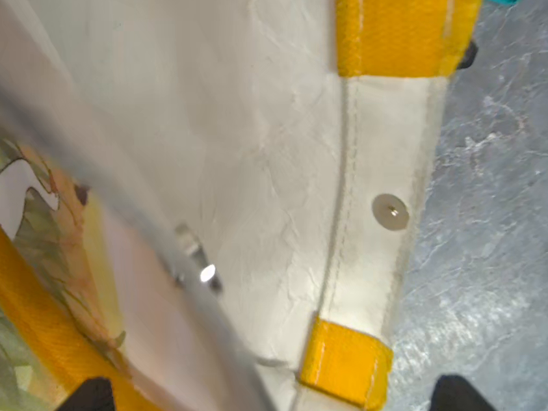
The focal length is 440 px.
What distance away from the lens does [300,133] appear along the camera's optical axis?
0.164 meters

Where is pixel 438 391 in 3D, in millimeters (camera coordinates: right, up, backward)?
(33, -34, -93)

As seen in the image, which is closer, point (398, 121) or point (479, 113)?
point (398, 121)

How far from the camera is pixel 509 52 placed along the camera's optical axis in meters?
0.249

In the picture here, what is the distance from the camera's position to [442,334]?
0.813 ft

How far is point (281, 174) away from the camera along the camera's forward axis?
17.3 cm

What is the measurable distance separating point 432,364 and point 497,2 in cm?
19.4

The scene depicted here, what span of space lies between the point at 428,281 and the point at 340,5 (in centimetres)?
16.4

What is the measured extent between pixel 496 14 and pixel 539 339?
0.564 ft

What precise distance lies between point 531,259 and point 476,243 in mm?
32

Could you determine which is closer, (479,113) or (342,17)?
(342,17)

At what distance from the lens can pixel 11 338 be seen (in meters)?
0.230

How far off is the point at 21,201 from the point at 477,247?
24.6 cm

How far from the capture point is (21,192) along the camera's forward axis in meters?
0.226

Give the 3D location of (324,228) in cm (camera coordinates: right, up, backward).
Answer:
(1.9, -0.7, -17.1)

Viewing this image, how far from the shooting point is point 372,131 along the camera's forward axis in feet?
0.492

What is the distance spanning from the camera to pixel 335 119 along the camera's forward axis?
0.509 feet

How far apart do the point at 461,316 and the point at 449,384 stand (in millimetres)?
173

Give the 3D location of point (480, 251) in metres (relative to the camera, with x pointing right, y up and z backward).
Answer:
(0.114, -0.022, -0.249)

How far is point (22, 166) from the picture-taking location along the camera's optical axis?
0.740ft
